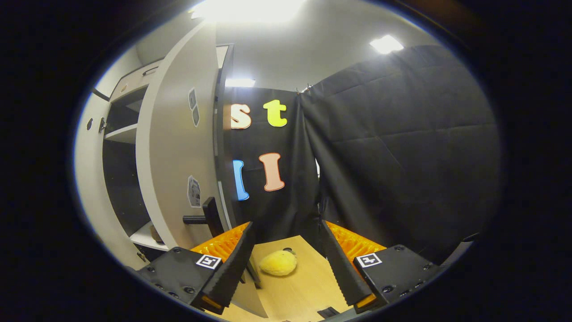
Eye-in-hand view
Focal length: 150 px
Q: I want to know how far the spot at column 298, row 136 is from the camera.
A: Estimated at 1.130 meters.
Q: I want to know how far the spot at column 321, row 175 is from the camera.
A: Estimated at 1.020 meters.
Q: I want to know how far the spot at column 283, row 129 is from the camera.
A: Estimated at 1.106 meters.
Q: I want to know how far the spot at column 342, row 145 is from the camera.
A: Estimated at 0.813 meters.
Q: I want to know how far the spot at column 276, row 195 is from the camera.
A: Estimated at 1.021 meters.
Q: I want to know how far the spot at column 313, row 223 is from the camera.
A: Estimated at 1.020 meters.
